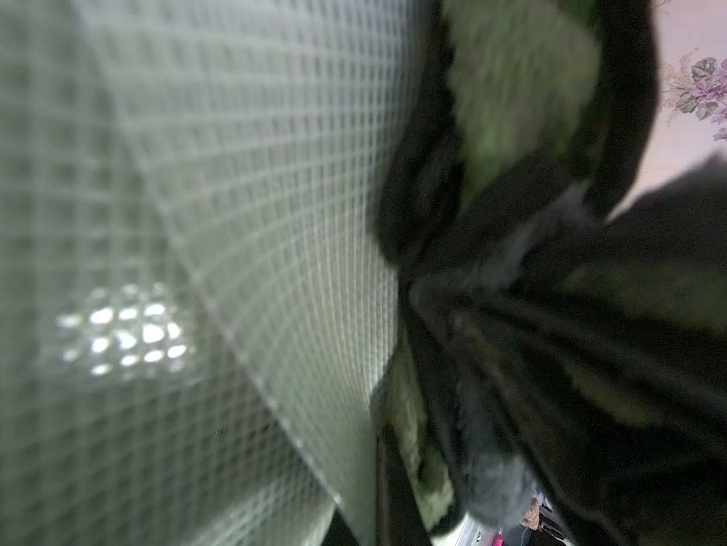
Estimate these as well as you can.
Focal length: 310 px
Checking the spot at pixel [664, 121] against the spot at pixel [365, 457], the farther from the camera turns out to be the spot at pixel [664, 121].
Along the camera's viewing axis, the spot at pixel [710, 32] is 383 millimeters out.
Straight-line distance, the spot at pixel [710, 32] to the spot at pixel [514, 516]: 635 millimeters.
The camera sees the spot at pixel [489, 26] at a depth of 60 millimeters.
Measured from the camera, the farther of the spot at pixel [514, 516] and the spot at pixel [675, 107] is the spot at pixel [675, 107].
